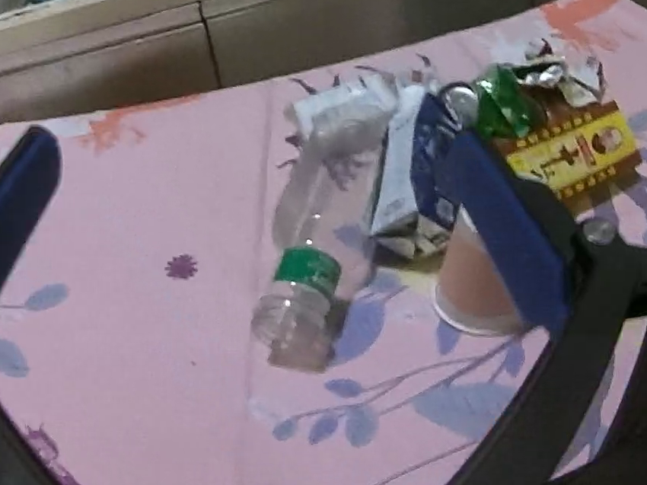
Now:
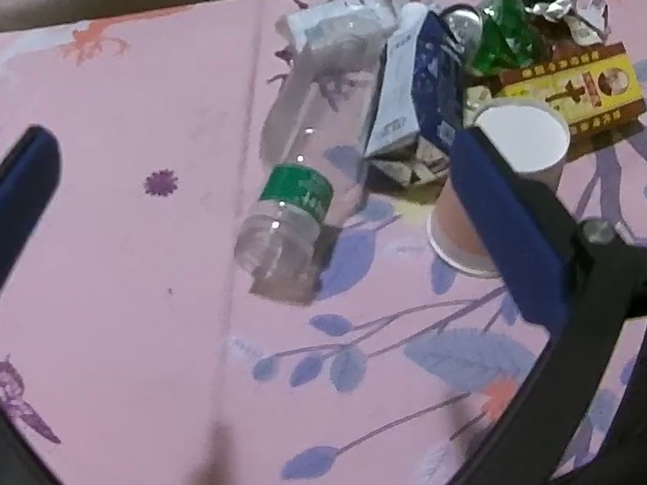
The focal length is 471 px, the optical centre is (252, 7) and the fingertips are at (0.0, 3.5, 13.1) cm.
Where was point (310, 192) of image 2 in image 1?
[319, 271]
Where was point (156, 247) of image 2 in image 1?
[179, 324]
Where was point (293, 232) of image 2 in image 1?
[305, 308]
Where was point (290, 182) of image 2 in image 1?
[300, 263]
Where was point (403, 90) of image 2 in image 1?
[403, 172]
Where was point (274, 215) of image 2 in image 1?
[286, 294]
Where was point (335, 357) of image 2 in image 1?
[349, 416]
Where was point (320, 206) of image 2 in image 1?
[328, 284]
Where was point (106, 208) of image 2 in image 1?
[130, 291]
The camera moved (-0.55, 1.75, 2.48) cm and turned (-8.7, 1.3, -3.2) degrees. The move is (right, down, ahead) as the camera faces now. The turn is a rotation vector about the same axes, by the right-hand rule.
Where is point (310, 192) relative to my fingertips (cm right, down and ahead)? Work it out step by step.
In image 1: (319, 271)
Lens distortion: too large to triangulate
Depth by eye ≈ 23.1 cm
Right of the camera ≈ 3.1 cm
Down from the camera ≈ 9.6 cm
Offset = (right, down, depth) − fingertips = (3.1, 9.6, 23.1) − (0.0, 3.5, 13.1) = (3.1, 6.1, 10.0) cm
Would the fingertips close on that exact spot? no
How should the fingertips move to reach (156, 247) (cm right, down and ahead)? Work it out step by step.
In image 1: (179, 324)
Lens distortion: too large to triangulate
Depth by eye ≈ 26.2 cm
Right of the camera ≈ -6.0 cm
Down from the camera ≈ 14.9 cm
Offset = (right, down, depth) − fingertips = (-6.0, 14.9, 26.2) − (0.0, 3.5, 13.1) = (-6.0, 11.4, 13.1) cm
Would the fingertips close on that exact spot? no
